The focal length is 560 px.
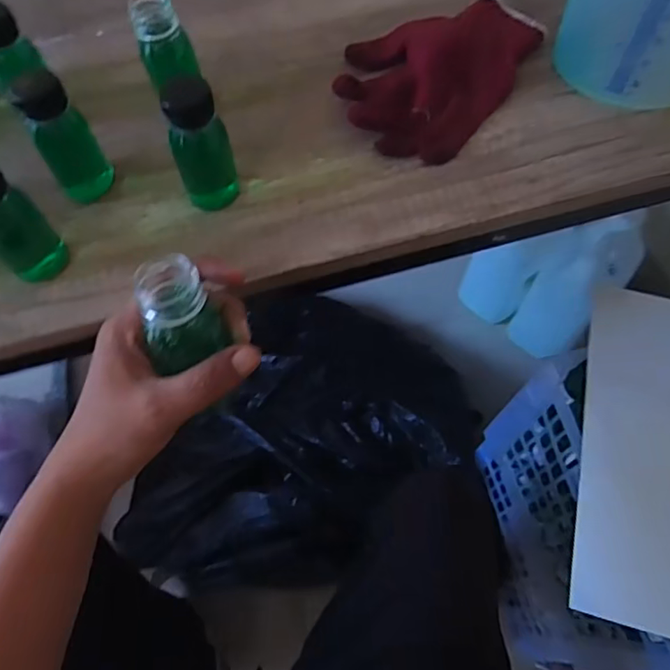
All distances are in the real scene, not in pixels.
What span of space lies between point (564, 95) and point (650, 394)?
1.167ft

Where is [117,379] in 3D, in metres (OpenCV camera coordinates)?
(-0.111, 0.023, 0.279)

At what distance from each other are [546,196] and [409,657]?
0.393 meters

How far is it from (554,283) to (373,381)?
353 mm

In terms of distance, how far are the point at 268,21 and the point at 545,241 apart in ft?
2.037

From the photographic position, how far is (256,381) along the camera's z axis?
3.439 ft

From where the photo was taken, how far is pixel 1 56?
38.6cm

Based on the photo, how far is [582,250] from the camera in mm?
899

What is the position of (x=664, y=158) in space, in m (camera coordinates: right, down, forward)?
(0.236, -0.128, 0.408)

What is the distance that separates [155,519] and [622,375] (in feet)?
2.476

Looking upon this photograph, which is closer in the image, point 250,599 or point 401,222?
point 401,222

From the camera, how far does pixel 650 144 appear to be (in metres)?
0.414

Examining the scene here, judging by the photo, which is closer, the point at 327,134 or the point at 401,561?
the point at 327,134

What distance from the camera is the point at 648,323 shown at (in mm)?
597

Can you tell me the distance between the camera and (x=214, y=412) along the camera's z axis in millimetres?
997

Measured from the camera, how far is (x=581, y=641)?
2.304 feet

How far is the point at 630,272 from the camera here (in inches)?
37.30

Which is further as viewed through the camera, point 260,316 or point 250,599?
point 260,316

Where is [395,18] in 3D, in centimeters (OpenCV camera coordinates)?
(5.3, -28.0, 48.3)

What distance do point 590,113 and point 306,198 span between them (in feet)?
0.759

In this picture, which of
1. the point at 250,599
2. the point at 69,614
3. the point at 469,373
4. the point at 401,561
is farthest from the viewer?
the point at 469,373

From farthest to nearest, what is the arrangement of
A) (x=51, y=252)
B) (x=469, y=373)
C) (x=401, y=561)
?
1. (x=469, y=373)
2. (x=401, y=561)
3. (x=51, y=252)

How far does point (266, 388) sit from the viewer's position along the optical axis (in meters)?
1.039
